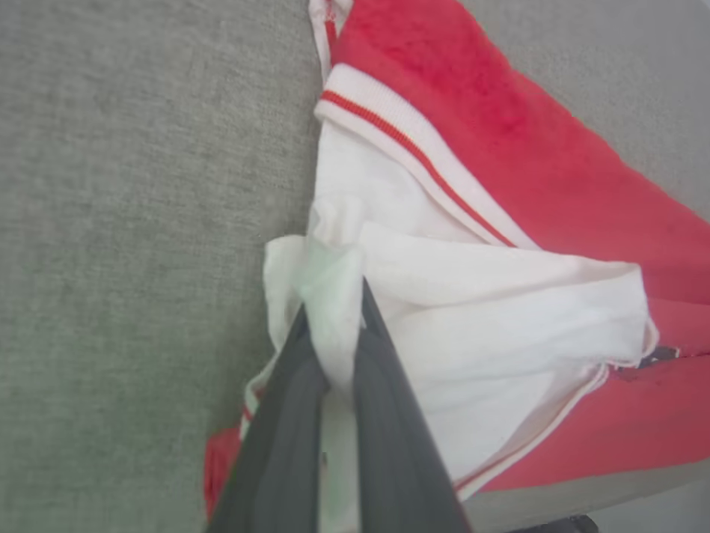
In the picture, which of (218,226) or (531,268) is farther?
(531,268)

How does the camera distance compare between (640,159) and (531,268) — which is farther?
(640,159)

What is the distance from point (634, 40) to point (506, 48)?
0.420ft

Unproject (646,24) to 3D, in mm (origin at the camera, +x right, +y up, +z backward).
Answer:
(199, 165, -235)

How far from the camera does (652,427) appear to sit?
0.20 m

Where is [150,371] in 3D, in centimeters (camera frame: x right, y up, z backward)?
(-5.9, -3.0, -10.5)

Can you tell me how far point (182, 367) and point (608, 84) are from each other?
0.834 ft

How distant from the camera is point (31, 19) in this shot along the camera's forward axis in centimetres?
9.5

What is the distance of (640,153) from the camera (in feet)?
0.68

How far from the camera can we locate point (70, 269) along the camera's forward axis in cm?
9.7

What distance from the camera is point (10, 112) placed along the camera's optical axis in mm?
92

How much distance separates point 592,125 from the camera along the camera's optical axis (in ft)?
0.62

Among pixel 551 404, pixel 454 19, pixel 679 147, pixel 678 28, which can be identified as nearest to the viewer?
pixel 454 19

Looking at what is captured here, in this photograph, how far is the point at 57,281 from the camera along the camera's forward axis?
0.10 metres

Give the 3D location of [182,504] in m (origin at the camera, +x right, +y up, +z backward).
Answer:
(-0.052, -0.072, -0.111)

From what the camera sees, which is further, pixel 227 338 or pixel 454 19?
pixel 454 19

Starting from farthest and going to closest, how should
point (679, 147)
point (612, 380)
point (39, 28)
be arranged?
point (679, 147), point (612, 380), point (39, 28)

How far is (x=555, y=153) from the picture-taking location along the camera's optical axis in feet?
0.55

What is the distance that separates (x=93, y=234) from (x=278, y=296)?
53mm

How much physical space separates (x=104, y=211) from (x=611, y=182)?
0.22 meters

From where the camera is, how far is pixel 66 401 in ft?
0.32

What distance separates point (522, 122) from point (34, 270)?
18.2 cm

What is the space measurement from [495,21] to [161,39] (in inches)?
5.83
